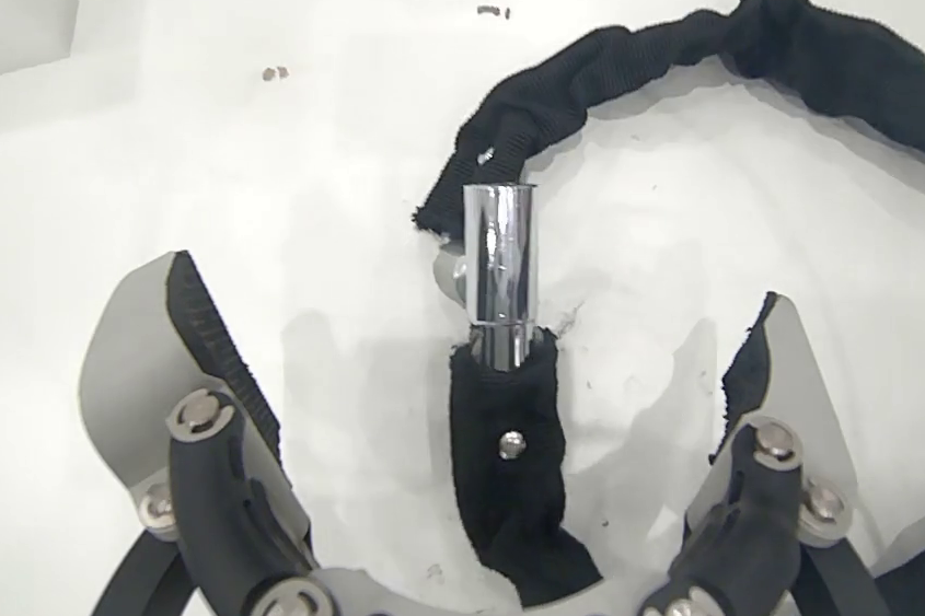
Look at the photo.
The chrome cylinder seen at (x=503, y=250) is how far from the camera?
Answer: 11.5 centimetres.
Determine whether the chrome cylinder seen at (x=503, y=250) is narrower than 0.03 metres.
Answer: Yes.
